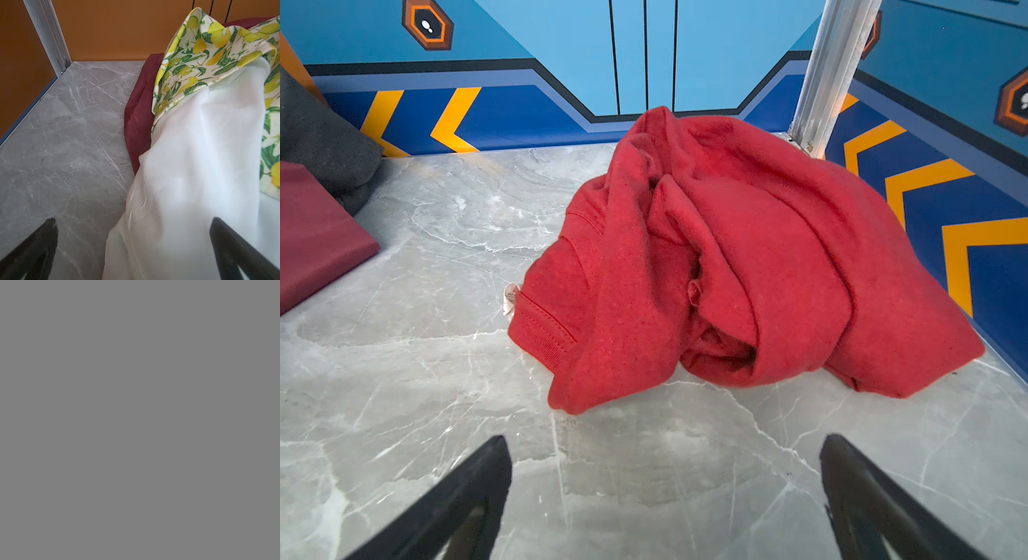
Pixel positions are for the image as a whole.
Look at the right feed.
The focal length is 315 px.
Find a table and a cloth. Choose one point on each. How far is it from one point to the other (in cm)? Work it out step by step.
Table: pixel (372, 411), depth ≈ 17.4 cm
Cloth: pixel (737, 252), depth ≈ 15.5 cm
Gap across the image ≈ 21.3 cm
Depth gap = 17.4 - 15.5 = 1.9 cm
Straight-line distance = sqrt(gap across the image^2 + depth gap^2) = sqrt(21.3^2 + 1.9^2) = 21.4 cm
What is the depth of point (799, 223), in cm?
17.3
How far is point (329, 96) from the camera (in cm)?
34.6
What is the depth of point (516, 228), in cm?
28.1
